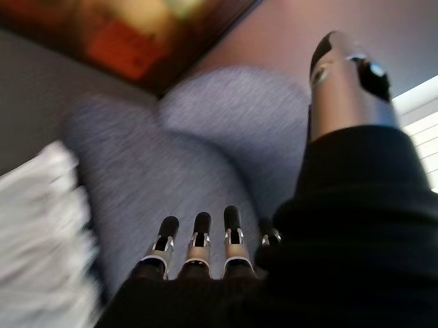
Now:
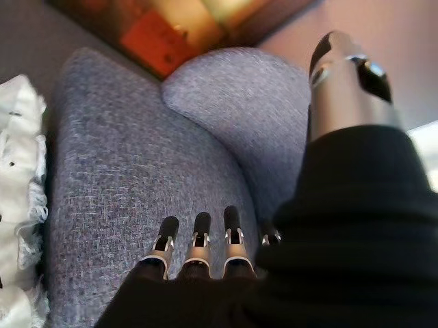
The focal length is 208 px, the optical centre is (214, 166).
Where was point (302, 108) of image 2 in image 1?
[280, 107]
